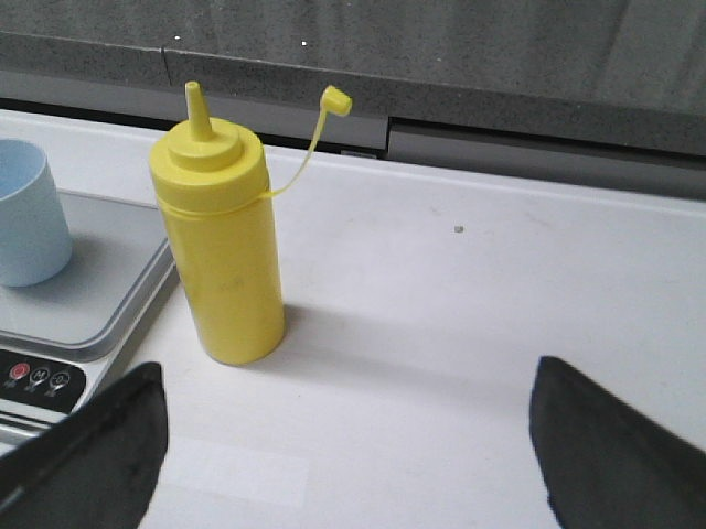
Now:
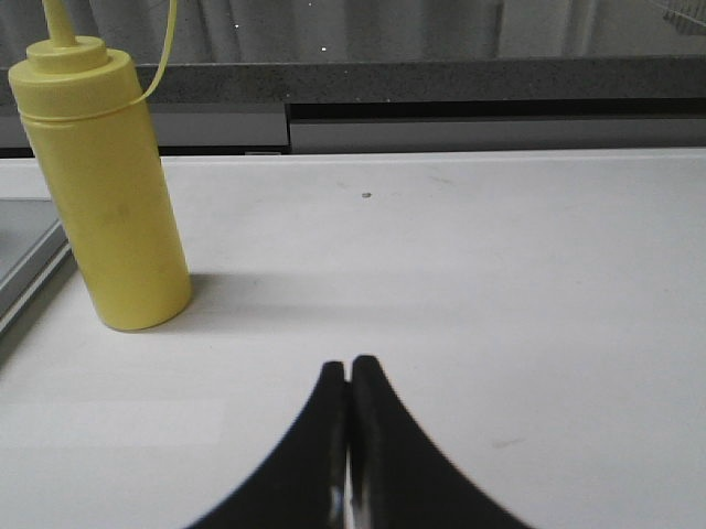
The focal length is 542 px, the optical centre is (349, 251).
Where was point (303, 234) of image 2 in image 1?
[392, 271]
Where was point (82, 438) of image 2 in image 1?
[186, 477]
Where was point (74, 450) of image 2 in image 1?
[179, 489]
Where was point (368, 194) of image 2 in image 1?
[461, 228]
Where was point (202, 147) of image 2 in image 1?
[300, 140]
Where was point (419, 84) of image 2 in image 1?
[535, 117]
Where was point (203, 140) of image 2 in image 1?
[303, 134]
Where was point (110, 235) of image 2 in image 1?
[224, 299]
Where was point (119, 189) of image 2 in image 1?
[237, 266]
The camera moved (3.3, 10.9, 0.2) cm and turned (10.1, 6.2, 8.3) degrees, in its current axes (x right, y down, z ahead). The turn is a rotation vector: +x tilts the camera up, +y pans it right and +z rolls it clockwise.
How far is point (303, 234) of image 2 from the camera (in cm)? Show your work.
Match in image 1: (392, 271)
Lens distortion: small
Corrected for the turn = (392, 271) rotated by (-10.1, -6.2, -8.3) degrees = (343, 366)
Disparity in y = 366 - 234 = 132 px
Pixels from centre = 366 - 251 = 115 px
Depth = (focal length · move down - pixels from centre · move ahead) / disparity = (542 · 10.9 - 115 · 0.2) / 132 = (5907.8 - 23) / 132 = 5884.8 / 132 = 44.6 cm
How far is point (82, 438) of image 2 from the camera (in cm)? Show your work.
Match in image 1: (186, 477)
Lens distortion: small
Corrected for the turn = (186, 477) rotated by (-10.1, -6.2, -8.3) degrees = (146, 641)
Disparity in y = 641 - 438 = 203 px
Pixels from centre = 641 - 251 = 390 px
Depth = (focal length · move down - pixels from centre · move ahead) / disparity = (542 · 10.9 - 390 · 0.2) / 203 = (5907.8 - 78) / 203 = 5829.8 / 203 = 28.7 cm
